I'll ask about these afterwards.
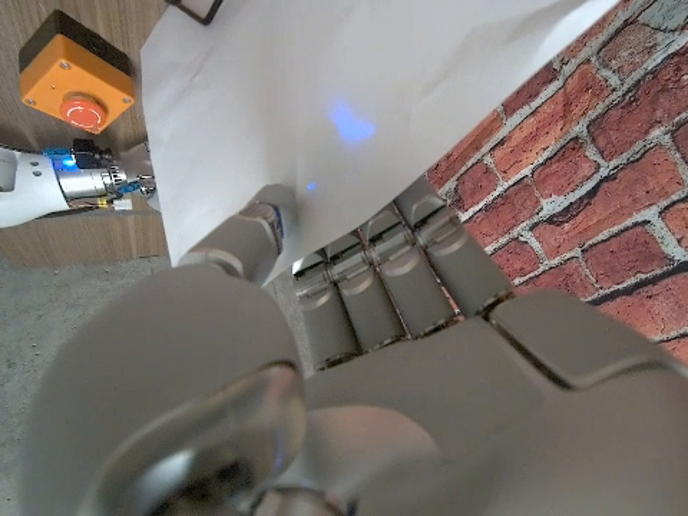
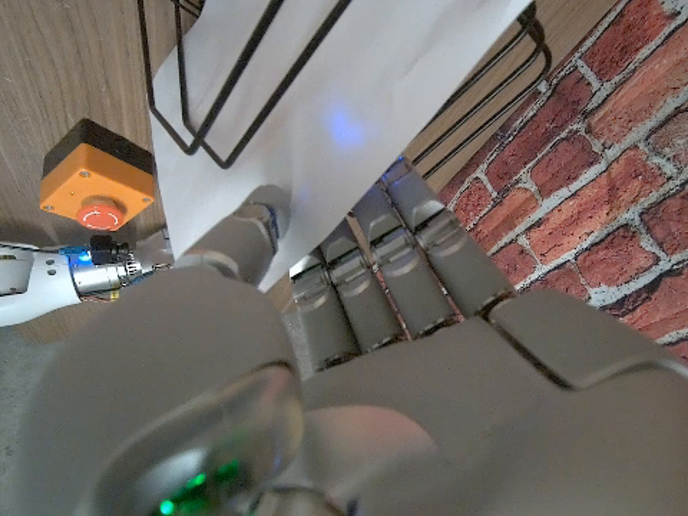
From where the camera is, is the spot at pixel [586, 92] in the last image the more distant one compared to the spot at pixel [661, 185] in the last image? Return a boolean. True
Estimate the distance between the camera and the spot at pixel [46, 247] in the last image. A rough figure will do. 458 mm
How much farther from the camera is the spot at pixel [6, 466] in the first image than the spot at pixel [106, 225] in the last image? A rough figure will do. 259 mm
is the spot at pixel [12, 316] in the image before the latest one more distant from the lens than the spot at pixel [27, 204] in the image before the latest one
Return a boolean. True
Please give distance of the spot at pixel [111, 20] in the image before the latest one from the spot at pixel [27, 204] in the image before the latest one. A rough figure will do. 219 mm
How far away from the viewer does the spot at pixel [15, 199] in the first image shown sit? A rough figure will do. 400 mm
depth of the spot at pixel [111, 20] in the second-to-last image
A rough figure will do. 364 mm
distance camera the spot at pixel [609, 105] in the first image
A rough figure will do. 386 mm
